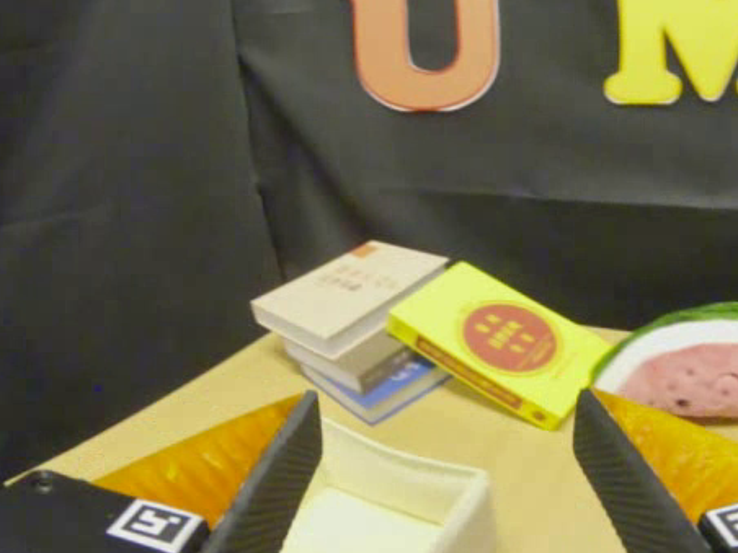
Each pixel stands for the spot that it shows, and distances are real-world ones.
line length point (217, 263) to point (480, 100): 68.8 cm
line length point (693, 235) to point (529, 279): 29.9 cm
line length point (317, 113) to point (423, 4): 32.5 cm
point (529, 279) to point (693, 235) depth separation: 20.3 cm
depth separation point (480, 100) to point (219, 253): 33.3 cm
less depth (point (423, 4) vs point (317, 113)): point (423, 4)
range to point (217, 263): 113.8 cm
